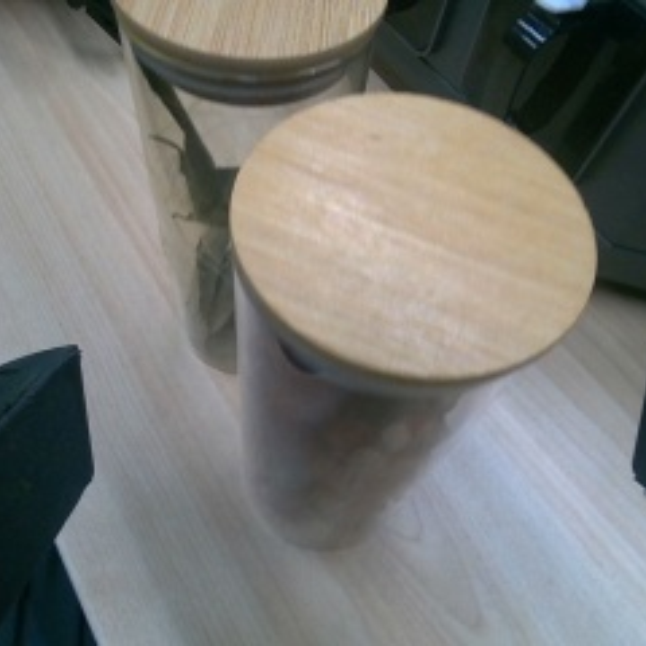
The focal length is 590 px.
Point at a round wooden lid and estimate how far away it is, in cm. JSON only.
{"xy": [413, 224], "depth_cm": 10.5}
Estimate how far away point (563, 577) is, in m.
0.225
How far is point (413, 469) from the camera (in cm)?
14.7
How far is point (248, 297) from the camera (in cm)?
10.1
